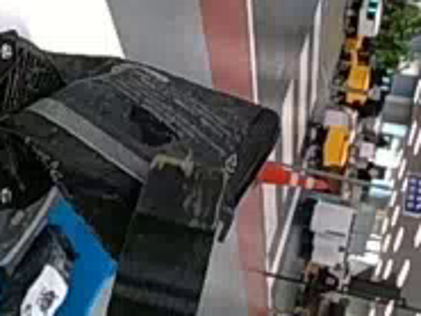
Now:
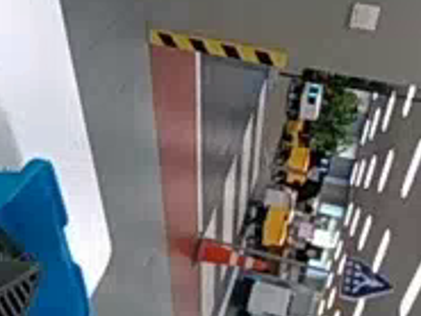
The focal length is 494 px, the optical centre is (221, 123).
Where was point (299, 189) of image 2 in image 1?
[359, 109]
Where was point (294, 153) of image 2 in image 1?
[353, 72]
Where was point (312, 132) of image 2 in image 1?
[372, 50]
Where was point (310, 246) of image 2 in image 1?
[373, 166]
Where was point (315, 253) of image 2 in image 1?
[378, 173]
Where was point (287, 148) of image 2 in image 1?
[346, 68]
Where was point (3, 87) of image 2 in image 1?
out of view
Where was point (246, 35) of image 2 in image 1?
out of view
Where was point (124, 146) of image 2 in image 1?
[176, 71]
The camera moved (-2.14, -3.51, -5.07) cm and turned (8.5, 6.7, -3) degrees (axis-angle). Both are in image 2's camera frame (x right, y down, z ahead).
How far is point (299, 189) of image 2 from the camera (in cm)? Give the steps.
Match in image 1: (359, 109)
Lens distortion: small
Without the rotation = (359, 109) rotated by (-8.5, -6.7, 3) degrees = (298, 188)
Parallax in x = 298 - 299 = -1 px, too small to triangulate
Depth by eye: about 743.0 cm
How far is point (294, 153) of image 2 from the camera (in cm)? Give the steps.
Match in image 1: (353, 72)
Lens distortion: small
Without the rotation = (353, 72) rotated by (-8.5, -6.7, 3) degrees = (293, 151)
Parallax in y = 151 - 153 = -2 px, too small to triangulate
Depth by eye: about 741.7 cm
